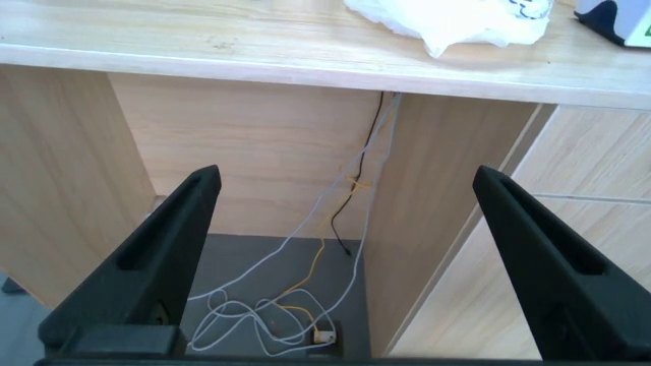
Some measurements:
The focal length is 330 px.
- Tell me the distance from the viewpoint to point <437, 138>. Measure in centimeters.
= 62.5
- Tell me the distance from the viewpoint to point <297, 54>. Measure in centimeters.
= 32.0
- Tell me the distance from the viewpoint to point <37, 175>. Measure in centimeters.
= 65.4
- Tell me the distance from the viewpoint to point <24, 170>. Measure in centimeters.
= 62.7
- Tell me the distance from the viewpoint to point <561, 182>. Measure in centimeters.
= 40.2
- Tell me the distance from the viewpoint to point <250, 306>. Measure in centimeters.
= 114.7
